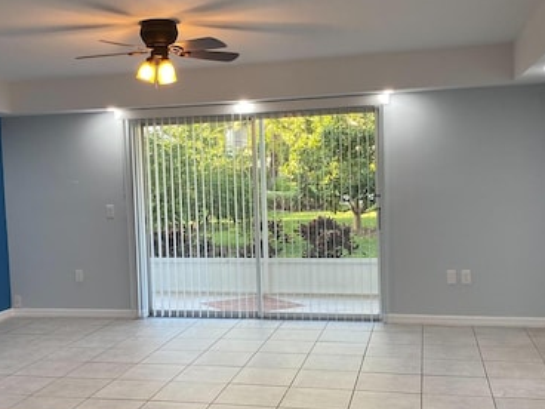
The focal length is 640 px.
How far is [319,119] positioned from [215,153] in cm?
105

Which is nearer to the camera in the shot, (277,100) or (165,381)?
(165,381)

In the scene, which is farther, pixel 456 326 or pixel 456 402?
pixel 456 326

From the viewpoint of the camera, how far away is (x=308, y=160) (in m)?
6.08

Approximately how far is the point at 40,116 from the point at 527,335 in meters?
5.05

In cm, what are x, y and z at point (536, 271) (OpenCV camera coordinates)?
(227, 58, 572)

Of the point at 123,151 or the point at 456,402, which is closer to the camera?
the point at 456,402

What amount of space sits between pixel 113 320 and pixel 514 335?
374 cm

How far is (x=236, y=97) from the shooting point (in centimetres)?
572

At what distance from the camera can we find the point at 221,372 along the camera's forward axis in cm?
465

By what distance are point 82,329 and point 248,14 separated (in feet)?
12.0

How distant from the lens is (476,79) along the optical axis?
533 cm

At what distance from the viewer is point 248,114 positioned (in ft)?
20.2

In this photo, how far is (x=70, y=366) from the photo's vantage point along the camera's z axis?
481cm

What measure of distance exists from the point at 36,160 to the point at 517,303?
4.86 m

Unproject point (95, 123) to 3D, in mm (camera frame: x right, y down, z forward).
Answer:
(-1817, -829, 6431)

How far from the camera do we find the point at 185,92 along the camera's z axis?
5792mm

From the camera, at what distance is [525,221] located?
225 inches

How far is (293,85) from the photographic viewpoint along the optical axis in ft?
18.4

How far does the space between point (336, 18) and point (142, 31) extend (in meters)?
1.19

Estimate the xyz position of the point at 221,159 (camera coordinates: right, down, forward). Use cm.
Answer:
(-50, -44, 622)
